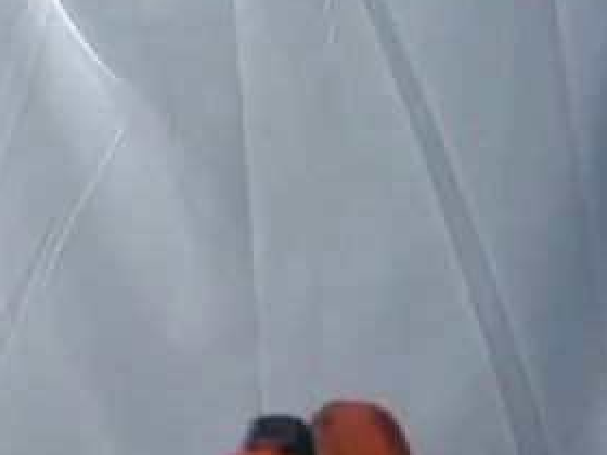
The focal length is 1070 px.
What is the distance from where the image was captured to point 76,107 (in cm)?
76.2

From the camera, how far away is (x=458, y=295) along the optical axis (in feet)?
2.348

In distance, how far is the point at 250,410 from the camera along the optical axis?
2.390ft

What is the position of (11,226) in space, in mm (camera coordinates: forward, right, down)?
(757, -206, -1)

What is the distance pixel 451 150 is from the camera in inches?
28.43

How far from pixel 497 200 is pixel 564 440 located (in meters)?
0.164

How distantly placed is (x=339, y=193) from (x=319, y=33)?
0.115m

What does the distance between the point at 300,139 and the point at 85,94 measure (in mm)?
159

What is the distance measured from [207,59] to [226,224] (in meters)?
0.119

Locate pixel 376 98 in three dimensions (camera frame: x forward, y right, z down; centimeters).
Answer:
(73.3, 5.0, -8.9)

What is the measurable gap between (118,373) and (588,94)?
373 mm

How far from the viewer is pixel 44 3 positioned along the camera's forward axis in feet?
2.532

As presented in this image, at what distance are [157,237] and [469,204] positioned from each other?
216 mm

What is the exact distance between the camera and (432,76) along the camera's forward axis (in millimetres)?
728

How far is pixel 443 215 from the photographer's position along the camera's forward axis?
720 millimetres

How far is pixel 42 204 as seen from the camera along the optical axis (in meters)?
0.755

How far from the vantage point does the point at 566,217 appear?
2.349 ft

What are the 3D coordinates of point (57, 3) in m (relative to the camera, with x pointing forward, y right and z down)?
(0.771, -0.178, -0.162)
